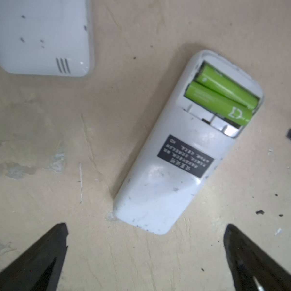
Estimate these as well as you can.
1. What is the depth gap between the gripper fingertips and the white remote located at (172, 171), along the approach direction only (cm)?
3.6 cm in the pointing direction.
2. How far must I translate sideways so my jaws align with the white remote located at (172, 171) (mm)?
Around 22 mm right.
